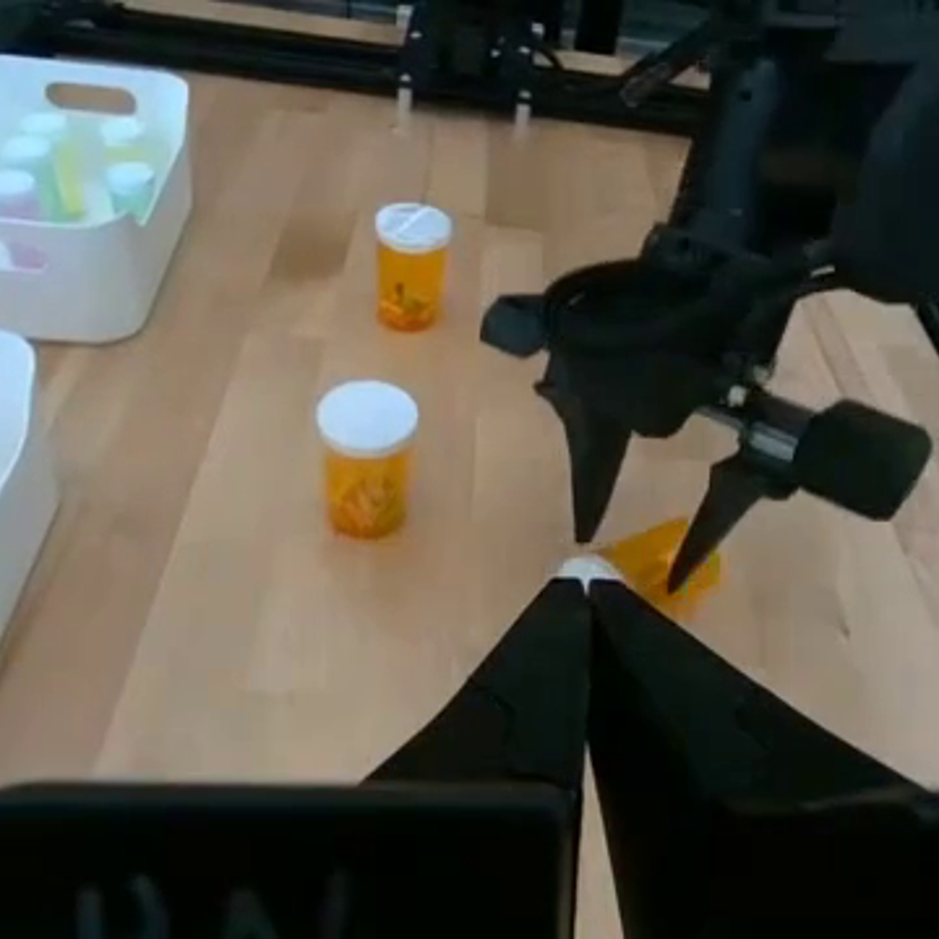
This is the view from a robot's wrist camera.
The white cap near 363,413 appears at a camera distance of 15.0 in.
A grasp on the white cap near 363,413 requires a jaw opening of about 1.7 in.
